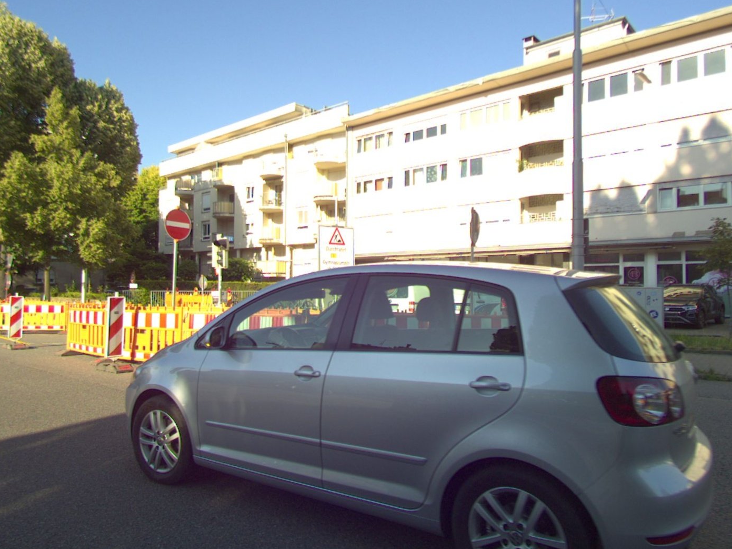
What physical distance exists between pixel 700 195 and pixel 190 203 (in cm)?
4266

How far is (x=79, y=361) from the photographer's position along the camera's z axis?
415 inches

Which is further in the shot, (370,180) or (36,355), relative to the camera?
(370,180)

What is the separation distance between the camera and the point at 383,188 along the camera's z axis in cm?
3522

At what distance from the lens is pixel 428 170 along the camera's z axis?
35.6m

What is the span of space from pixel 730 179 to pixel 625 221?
14.0 feet

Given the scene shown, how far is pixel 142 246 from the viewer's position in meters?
51.7

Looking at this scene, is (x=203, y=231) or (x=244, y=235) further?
(x=203, y=231)

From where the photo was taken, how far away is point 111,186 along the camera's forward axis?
34577mm

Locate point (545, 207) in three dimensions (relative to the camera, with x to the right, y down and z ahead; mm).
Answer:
(9808, -3555, 29230)

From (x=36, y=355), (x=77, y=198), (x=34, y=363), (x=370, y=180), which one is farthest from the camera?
(x=370, y=180)

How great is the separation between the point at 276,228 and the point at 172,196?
50.0 feet

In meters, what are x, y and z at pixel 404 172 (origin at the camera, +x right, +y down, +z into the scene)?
(2.50, -6.46, 34.42)

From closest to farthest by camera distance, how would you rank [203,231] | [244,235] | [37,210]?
[37,210] < [244,235] < [203,231]

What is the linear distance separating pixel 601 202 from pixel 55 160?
28.5 metres

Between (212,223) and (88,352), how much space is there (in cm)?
3797

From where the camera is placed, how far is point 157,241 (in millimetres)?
57206

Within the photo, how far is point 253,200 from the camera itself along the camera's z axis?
43239mm

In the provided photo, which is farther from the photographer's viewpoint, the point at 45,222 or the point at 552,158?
the point at 552,158

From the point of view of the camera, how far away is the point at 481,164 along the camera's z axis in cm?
3382

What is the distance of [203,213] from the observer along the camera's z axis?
48.4m

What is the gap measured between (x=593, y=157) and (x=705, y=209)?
18.0ft

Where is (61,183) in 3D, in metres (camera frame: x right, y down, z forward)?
(-15.27, -4.44, 25.47)
